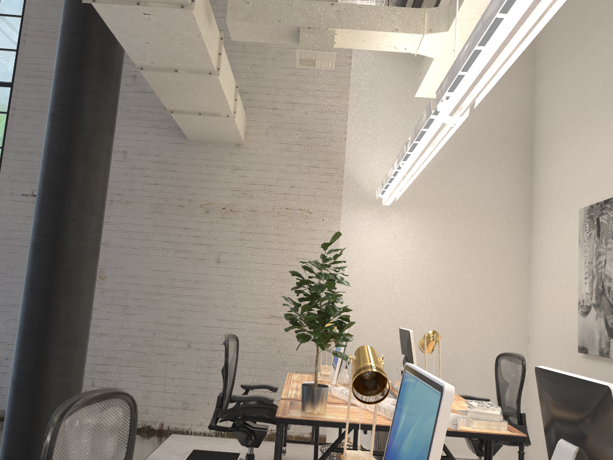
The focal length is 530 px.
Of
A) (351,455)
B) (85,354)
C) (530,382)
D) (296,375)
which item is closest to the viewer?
(351,455)

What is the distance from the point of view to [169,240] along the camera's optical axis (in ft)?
18.1

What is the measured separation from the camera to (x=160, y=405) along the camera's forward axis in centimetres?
530

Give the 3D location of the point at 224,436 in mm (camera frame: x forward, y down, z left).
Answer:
(5265, 1970, 816)

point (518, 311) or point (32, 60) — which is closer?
point (518, 311)

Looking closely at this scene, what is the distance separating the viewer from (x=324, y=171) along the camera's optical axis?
5.60 m

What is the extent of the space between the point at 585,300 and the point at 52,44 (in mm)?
5844

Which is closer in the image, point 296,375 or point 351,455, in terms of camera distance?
point 351,455

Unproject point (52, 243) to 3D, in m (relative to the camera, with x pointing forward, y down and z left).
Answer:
(4.07, 0.04, 1.95)

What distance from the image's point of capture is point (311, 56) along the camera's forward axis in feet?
11.1

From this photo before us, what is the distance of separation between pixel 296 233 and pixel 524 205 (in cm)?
240

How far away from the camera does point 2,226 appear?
5533 mm

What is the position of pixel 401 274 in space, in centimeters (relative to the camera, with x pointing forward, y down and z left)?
(546, 37, -98)

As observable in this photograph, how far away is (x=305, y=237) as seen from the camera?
5.51 meters

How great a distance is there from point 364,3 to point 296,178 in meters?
2.04

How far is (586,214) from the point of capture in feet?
14.2

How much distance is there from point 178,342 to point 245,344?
0.69 metres

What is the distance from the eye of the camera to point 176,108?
472cm

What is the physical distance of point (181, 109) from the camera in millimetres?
4724

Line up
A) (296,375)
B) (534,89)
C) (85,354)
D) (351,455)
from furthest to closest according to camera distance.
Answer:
(534,89)
(296,375)
(85,354)
(351,455)

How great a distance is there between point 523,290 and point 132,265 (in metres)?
4.03

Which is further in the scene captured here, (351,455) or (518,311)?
(518,311)

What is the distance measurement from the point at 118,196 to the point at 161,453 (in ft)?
8.53
